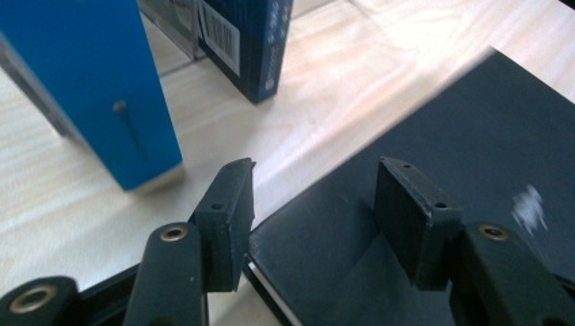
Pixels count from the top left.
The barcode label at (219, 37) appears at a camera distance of 6.0 in.
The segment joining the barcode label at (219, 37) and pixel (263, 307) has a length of 5.1 in.
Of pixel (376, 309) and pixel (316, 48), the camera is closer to pixel (376, 309).
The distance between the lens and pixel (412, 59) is 9.2 in.
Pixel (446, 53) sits 9.8 in from the camera.
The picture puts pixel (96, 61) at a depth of 3.0 in.
